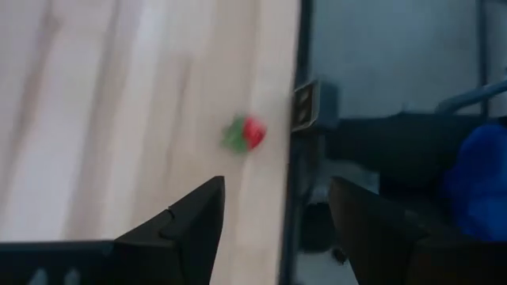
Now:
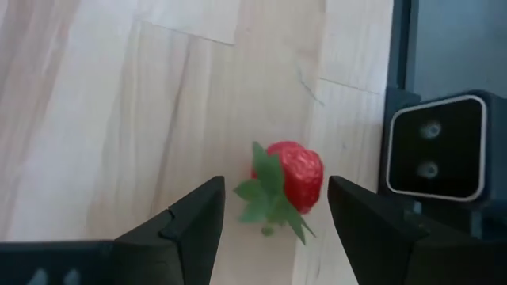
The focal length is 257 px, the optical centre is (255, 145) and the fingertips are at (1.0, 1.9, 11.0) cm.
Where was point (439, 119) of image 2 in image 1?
[307, 90]
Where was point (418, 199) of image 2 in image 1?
[299, 131]
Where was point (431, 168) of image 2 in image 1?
[303, 114]
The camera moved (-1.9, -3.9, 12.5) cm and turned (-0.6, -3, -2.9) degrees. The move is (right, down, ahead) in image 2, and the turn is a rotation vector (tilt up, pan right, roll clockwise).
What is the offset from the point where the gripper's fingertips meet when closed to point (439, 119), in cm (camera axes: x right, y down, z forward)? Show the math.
Match in image 1: (307, 90)
Lens distortion: small
Without the rotation = (307, 90) rotated by (0.6, 3, 2.9) degrees = (324, 90)
Parallax in x = 324 - 439 = -115 px
Pixels from centre = 324 - 255 = 69 px
Depth = (focal length * move right - pixels from centre * move ahead) / parallax = (257 * (-1.9) - 69 * 12.5) / (-115) = (-488.3 - 862.5) / (-115) = -1350.8 / (-115) = 11.7 cm
Right of the camera = (x - centre x) * depth / focal length = (439 - 255) * 11.7 / 257 = 8.4 cm
Down from the camera = (y - centre y) * depth / focal length = (119 - 145) * 11.7 / 257 = -1.2 cm
From the fingertips = (right, down, depth) - fingertips = (8.4, -1.2, 11.7) - (1.0, 1.9, 11.0) = (7.4, -3.1, 0.7) cm
Between the fingers? no
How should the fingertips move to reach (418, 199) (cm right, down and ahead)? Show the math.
Match in image 1: (299, 131)
Lens distortion: small
Without the rotation = (299, 131) rotated by (0.6, 3, 2.9) degrees = (314, 131)
Parallax in x = 314 - 418 = -104 px
Pixels from centre = 314 - 255 = 59 px
Depth = (focal length * move right - pixels from centre * move ahead) / parallax = (257 * (-1.9) - 59 * 12.5) / (-104) = (-488.3 - 737.5) / (-104) = -1225.8 / (-104) = 11.8 cm
Right of the camera = (x - centre x) * depth / focal length = (418 - 255) * 11.8 / 257 = 7.5 cm
Down from the camera = (y - centre y) * depth / focal length = (199 - 145) * 11.8 / 257 = 2.5 cm
From the fingertips = (right, down, depth) - fingertips = (7.5, 2.5, 11.8) - (1.0, 1.9, 11.0) = (6.5, 0.6, 0.8) cm
Between the fingers? no
